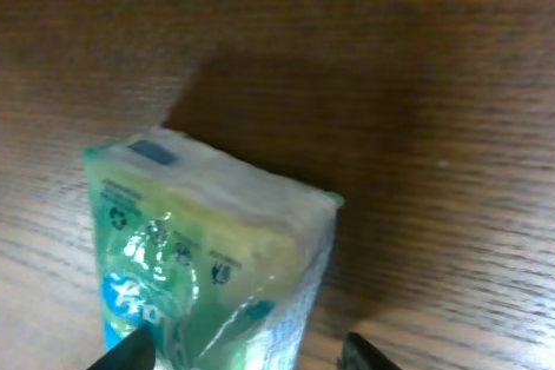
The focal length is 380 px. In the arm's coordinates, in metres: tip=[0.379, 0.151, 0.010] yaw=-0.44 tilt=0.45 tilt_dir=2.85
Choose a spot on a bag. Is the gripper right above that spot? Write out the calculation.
Bag: at (215, 231)
Going straight down, the gripper lands at: (243, 351)
Error right in the image ~ -0.002 m
Error up in the image ~ 0.039 m
Image right, in the arm's axes = (cos(yaw), sin(yaw)) = (cos(-0.44), sin(-0.44)) = (0.905, -0.426)
Image up, in the arm's axes = (-sin(yaw), cos(yaw)) = (0.426, 0.905)
Move = error right * image right + error up * image up = -0.002 * (0.905, -0.426) + 0.039 * (0.426, 0.905) = (0.015, 0.036) m
Target = tip + move = (0.379, 0.151) + (0.015, 0.036) = (0.394, 0.187) m
Distance to move = sqrt(0.015**2 + 0.036**2) = 0.039 m
Lined up (within 0.02 m)? 0.039 >= 0.02, so no
